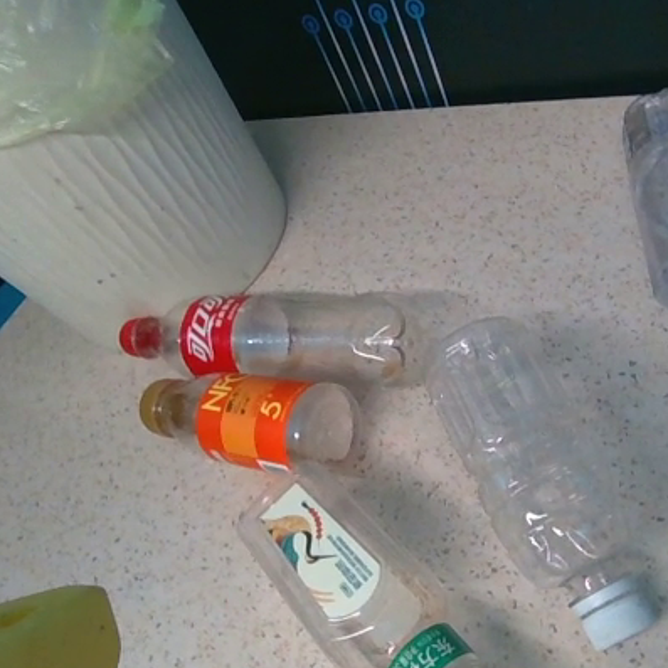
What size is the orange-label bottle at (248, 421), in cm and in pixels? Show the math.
Real size ≈ 5.1 cm
Edge pixels: (239, 462), (258, 377)
Size in pixels = √((258 − 239)² + (462 − 377)²) = 87 px
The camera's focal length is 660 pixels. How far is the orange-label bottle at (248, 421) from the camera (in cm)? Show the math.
Distance from the camera = focal length × real size / size in pixels = 660 × 5.1 / 87 = 38.7 cm
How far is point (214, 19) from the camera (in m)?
0.629
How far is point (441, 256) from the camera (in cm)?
48.6
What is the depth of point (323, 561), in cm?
30.7
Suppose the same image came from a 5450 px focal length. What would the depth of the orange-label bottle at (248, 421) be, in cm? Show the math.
Distance from the camera = focal length × real size / size in pixels = 5450 × 5.1 / 87 = 319.5 cm
